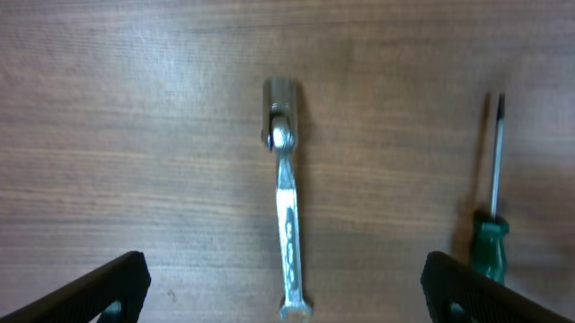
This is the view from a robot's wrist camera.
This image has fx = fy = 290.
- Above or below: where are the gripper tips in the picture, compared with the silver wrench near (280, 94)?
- The gripper tips appear below the silver wrench near (280, 94) in the picture.
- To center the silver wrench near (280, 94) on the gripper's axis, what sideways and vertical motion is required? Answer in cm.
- In the tool frame, pointing the fingers straight at the silver wrench near (280, 94) calls for a shift of 0.3 cm to the left and 4.1 cm up.
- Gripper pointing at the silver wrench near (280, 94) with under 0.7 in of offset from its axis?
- No.
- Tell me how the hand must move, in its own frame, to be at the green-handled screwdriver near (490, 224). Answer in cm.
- Go 10.7 cm to the right, 2.5 cm down and 5.2 cm forward.
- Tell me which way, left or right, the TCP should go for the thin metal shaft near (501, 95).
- Looks like right.
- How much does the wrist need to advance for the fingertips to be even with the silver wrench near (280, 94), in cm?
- Around 6.2 cm to go.
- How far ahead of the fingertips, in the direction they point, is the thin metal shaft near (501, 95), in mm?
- Close to 76 mm.
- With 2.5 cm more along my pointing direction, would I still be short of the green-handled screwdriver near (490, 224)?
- Yes.
